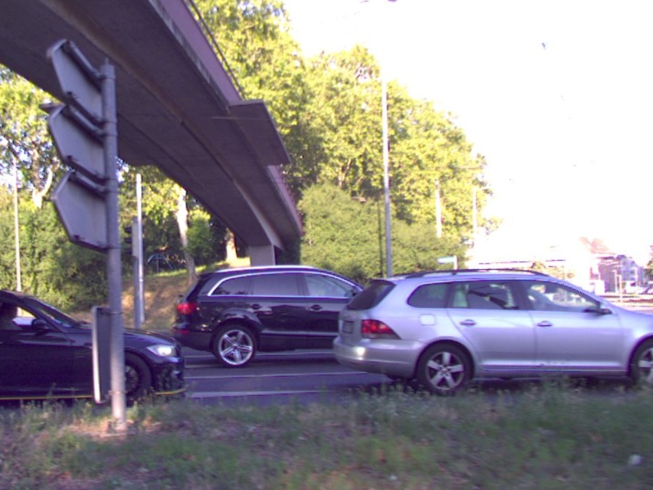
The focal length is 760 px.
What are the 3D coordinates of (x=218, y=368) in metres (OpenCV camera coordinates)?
(-1.89, 2.11, 13.34)

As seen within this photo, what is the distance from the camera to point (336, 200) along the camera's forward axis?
2116 inches

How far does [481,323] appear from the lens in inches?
378

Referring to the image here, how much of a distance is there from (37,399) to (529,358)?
5.86 m

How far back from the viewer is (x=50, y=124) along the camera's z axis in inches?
196

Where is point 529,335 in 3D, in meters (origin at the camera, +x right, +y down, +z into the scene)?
(2.36, 1.06, 9.73)

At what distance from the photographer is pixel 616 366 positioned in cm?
993

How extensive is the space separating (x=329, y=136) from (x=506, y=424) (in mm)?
48389

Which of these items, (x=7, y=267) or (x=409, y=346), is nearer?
(x=409, y=346)

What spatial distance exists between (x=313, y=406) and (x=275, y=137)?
17947mm

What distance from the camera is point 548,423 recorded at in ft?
22.3

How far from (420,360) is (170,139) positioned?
15.5 m

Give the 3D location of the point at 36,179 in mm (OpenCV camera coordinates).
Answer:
(-17808, -4036, 45215)

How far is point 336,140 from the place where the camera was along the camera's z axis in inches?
2160

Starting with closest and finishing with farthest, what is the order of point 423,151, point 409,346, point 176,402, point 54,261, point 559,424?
1. point 559,424
2. point 176,402
3. point 409,346
4. point 54,261
5. point 423,151

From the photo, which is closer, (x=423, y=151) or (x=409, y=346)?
(x=409, y=346)

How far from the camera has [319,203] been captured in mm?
50750

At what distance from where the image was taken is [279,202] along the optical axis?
38.3 meters

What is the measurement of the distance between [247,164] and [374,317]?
20.7 meters

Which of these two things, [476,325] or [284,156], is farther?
[284,156]

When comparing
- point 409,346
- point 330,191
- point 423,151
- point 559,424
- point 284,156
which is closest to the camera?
point 559,424

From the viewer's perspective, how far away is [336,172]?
181 feet

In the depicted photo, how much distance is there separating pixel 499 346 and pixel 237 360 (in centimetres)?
484
